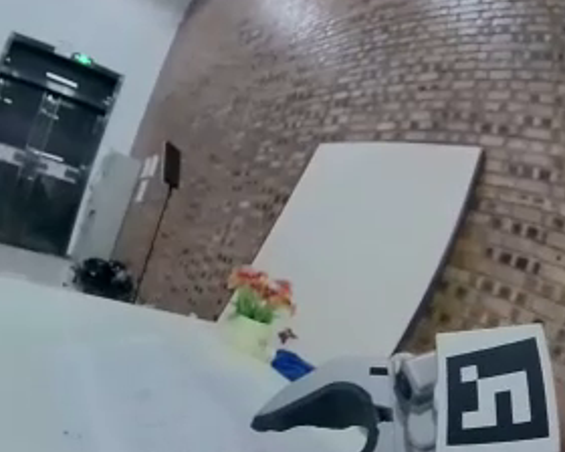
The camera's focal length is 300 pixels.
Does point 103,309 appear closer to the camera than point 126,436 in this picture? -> No
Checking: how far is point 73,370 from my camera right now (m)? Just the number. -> 0.3
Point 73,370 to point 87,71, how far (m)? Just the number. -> 5.6
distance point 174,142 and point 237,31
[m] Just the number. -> 1.5
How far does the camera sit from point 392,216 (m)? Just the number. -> 1.4
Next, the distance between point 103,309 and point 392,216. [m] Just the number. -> 1.2
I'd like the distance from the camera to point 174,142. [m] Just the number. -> 3.6
